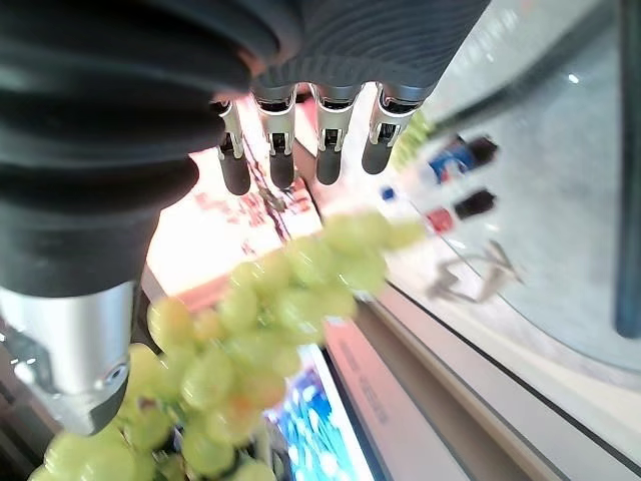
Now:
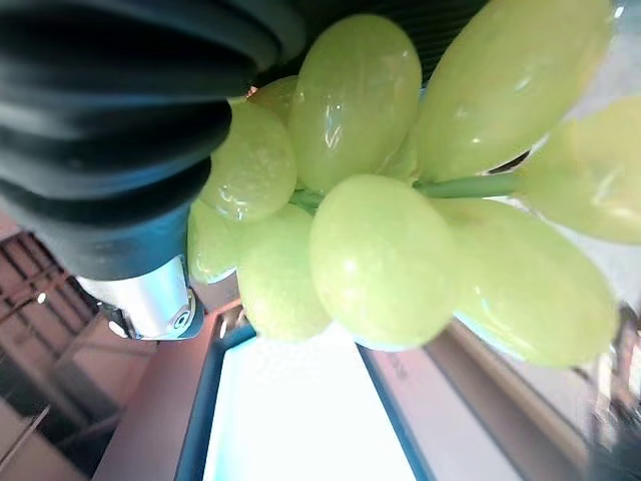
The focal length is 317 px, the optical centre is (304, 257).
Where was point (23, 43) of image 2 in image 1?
on the gripper
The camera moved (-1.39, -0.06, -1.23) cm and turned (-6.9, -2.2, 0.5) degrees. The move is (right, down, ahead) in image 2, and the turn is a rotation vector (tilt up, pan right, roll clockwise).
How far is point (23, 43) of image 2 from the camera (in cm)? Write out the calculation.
In image 1: it moves with the camera, so can't triangulate
Estimated depth ≈ 2.9 cm
